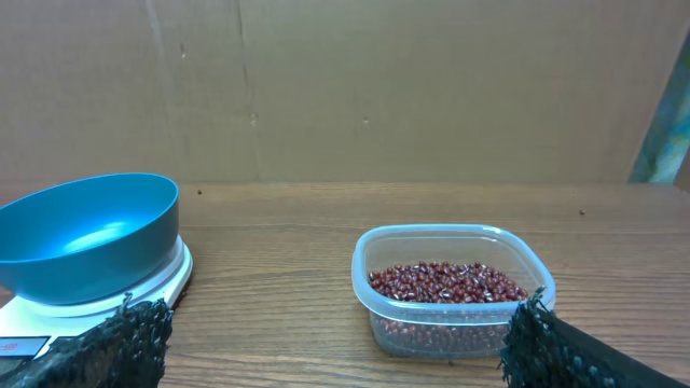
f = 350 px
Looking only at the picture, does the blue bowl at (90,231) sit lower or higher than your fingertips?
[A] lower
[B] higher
B
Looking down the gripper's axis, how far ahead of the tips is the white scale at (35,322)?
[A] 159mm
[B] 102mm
A
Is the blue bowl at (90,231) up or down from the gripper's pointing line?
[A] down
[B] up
A
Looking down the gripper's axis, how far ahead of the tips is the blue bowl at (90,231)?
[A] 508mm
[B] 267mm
B
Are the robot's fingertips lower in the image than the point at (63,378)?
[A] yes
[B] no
B
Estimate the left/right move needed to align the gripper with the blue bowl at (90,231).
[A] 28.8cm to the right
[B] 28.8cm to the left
B
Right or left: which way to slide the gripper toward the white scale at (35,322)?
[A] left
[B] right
A
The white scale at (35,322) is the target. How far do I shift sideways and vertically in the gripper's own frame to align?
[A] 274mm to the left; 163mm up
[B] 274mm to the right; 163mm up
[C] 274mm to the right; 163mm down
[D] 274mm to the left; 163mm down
D
